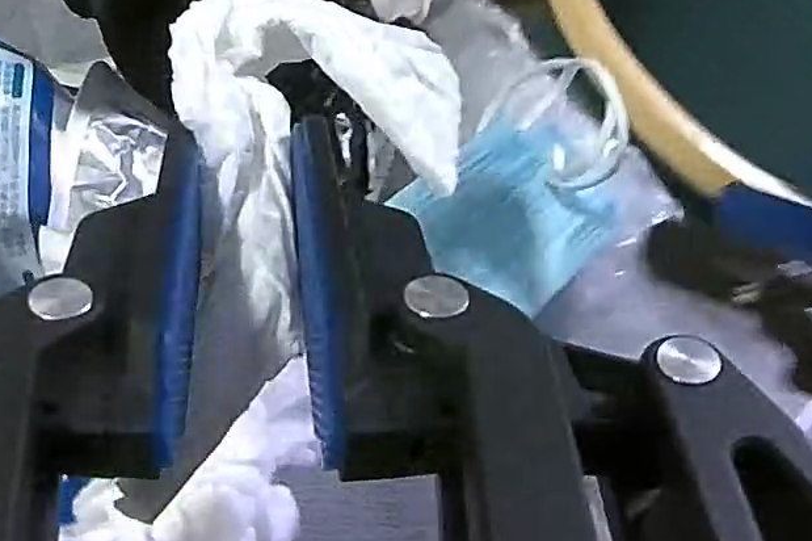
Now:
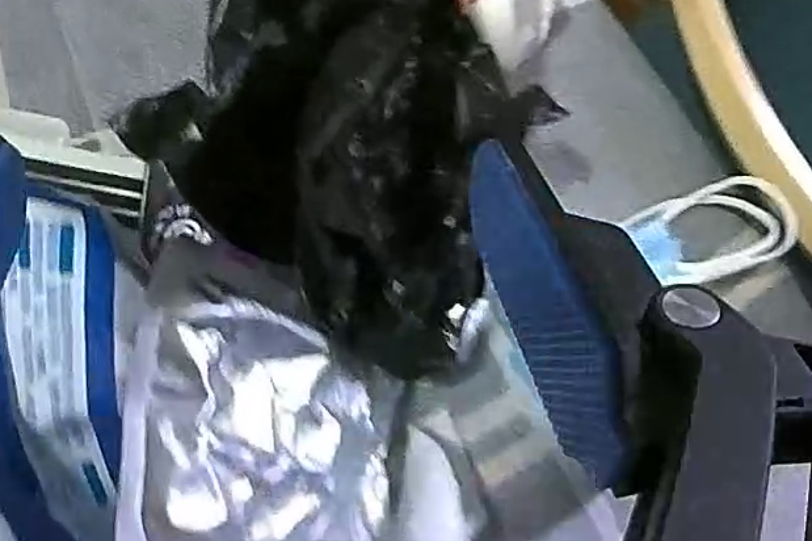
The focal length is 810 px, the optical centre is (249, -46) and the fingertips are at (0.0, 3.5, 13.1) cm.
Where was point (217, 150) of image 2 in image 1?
[132, 2]
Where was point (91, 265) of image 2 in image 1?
[35, 96]
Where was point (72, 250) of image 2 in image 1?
[22, 82]
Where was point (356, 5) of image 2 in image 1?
out of view
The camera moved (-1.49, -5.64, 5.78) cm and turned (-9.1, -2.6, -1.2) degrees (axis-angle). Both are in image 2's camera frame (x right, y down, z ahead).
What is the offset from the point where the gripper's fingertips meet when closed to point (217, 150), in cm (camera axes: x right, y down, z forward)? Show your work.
Same point in image 1: (132, 2)
Lens distortion: small
With the camera's turn undone = (132, 2) rotated by (9.1, 2.6, 1.2) degrees = (169, -129)
Shift in y = -129 - 150 = -279 px
Pixels from centre = -129 - (-46) = -83 px
Depth = (focal length · move down - pixels from centre · move ahead) / shift = (810 · (-5.64) - (-83) · 5.78) / (-279) = (-4568.4 - (-479.74)) / (-279) = -4088.66 / (-279) = 14.7 cm
Right of the camera = (x - centre x) · depth / focal length = (217 - 249) · 14.7 / 810 = -0.6 cm
Down from the camera = (y - centre y) · depth / focal length = (150 - (-46)) · 14.7 / 810 = 3.6 cm
Offset = (right, down, depth) - fingertips = (-0.6, 3.6, 14.7) - (0.0, 3.5, 13.1) = (-0.6, 0.1, 1.6) cm
Is that point where the fingertips would close? no
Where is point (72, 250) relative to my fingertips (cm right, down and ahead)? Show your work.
Same point in image 1: (22, 82)
Lens distortion: large, but it mostly cancels out here
With the camera's turn undone = (22, 82) rotated by (9.1, 2.6, 1.2) degrees = (62, -53)
Shift in y = -53 - 250 = -303 px
Pixels from centre = -53 - (-46) = -7 px
Depth = (focal length · move down - pixels from centre · move ahead) / shift = (810 · (-5.64) - (-7) · 5.78) / (-303) = (-4568.4 - (-40.46)) / (-303) = -4527.94 / (-303) = 14.9 cm
Right of the camera ≈ -3.5 cm
Down from the camera ≈ 5.9 cm
Offset = (right, down, depth) - fingertips = (-3.5, 5.9, 14.9) - (0.0, 3.5, 13.1) = (-3.5, 2.4, 1.8) cm
Is that point where the fingertips would close? no
